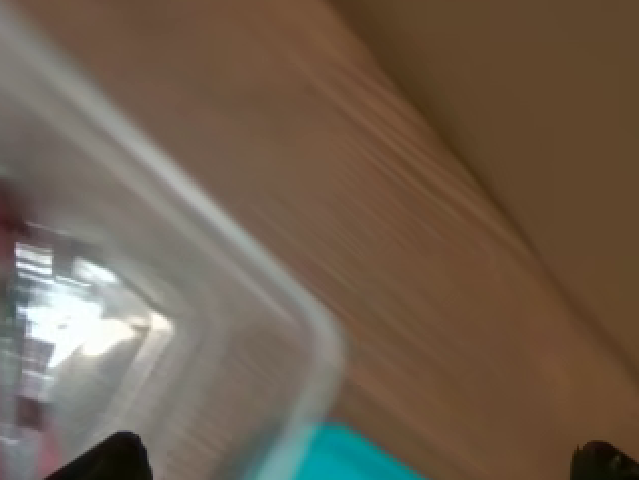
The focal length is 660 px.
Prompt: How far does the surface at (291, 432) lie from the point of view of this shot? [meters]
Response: 0.339

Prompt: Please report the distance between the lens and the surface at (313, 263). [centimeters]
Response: 35.2

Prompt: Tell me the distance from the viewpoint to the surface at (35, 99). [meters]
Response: 0.263

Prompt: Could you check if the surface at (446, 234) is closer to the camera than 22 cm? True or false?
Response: False

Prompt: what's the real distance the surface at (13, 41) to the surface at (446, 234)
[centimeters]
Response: 26.7

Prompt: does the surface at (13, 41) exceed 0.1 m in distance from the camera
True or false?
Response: True

